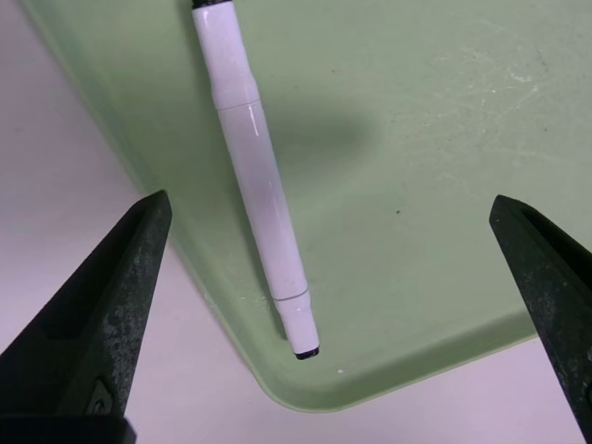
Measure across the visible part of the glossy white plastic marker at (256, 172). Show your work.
Physical span ≈ 1.5 cm
Endpoints: (237, 178), (277, 167)
Span in the image = √((277 − 237)² + (178 − 167)²) = 41 px
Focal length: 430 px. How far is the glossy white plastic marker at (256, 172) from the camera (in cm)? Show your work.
Distance from the camera = focal length × physical span ÷ span in the image = 430 × 1.5 ÷ 41 = 15.7 cm
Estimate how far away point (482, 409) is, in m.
0.243
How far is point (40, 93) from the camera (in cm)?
15.3
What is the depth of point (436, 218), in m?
0.187
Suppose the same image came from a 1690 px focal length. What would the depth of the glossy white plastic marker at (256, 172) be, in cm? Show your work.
Distance from the camera = focal length × physical span ÷ span in the image = 1690 × 1.5 ÷ 41 = 61.8 cm
